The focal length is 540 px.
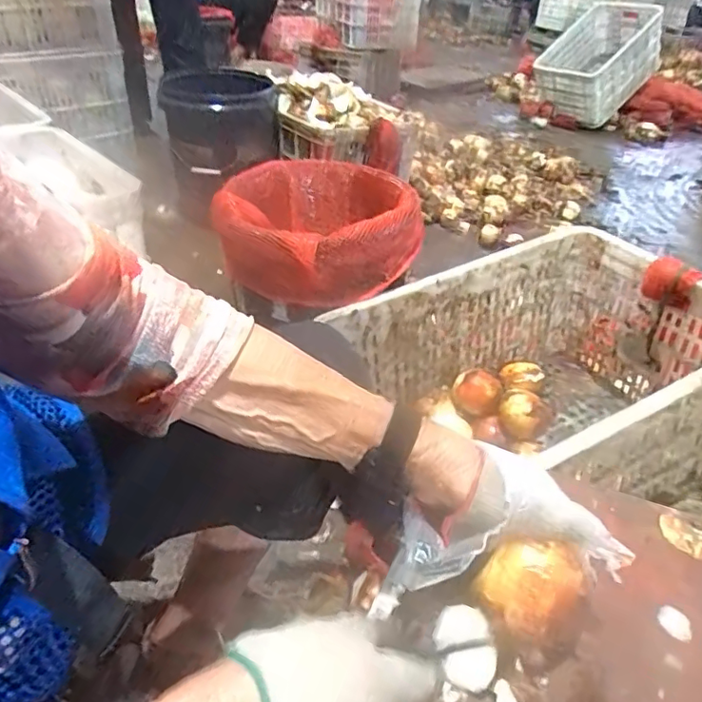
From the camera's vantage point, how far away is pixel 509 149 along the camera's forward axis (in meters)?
2.275

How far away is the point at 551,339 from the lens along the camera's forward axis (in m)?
1.023

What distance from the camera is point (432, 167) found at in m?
1.828

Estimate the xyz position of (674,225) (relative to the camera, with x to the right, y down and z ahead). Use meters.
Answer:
(1.078, -0.416, 1.801)

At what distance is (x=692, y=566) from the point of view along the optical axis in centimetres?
44.0

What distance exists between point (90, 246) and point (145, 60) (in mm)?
2245

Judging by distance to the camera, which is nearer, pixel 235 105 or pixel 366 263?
pixel 366 263

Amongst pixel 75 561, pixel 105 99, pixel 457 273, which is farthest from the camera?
pixel 105 99

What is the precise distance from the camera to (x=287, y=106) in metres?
1.490

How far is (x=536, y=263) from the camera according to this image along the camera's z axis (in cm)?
90.1

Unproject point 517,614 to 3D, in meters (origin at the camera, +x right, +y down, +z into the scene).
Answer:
(0.107, 0.168, 0.346)

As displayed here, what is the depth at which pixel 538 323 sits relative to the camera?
3.280 feet

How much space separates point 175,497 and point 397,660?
0.933 ft

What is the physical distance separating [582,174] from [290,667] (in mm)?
2142

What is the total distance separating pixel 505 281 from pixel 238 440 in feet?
2.110

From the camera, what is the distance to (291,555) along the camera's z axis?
2.536ft

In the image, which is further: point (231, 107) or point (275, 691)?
point (231, 107)

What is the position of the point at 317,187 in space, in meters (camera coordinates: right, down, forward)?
(-0.058, -0.281, 0.932)

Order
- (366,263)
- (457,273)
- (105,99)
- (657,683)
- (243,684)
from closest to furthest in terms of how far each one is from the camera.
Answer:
(243,684) → (657,683) → (366,263) → (457,273) → (105,99)

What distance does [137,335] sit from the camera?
0.309 meters

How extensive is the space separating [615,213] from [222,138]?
130.0 centimetres

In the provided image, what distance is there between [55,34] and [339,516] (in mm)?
1214

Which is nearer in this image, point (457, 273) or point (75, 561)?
point (75, 561)
